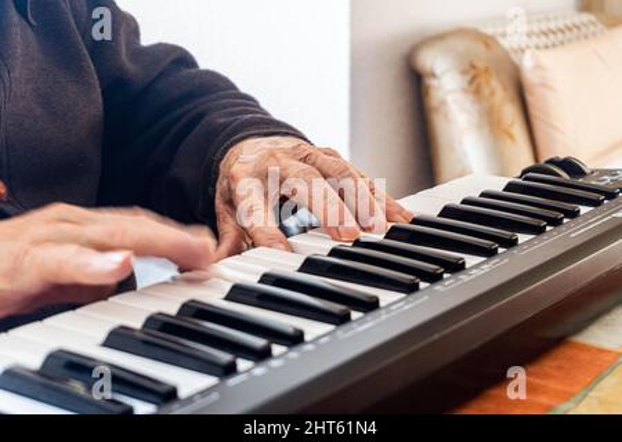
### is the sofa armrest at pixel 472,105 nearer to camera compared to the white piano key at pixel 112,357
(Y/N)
N

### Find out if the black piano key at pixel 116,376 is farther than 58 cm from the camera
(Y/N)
Y

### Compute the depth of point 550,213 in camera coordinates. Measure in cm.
~119.6 cm

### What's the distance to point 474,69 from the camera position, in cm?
~302.3 cm

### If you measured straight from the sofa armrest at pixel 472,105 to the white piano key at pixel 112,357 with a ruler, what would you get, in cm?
~213.7 cm

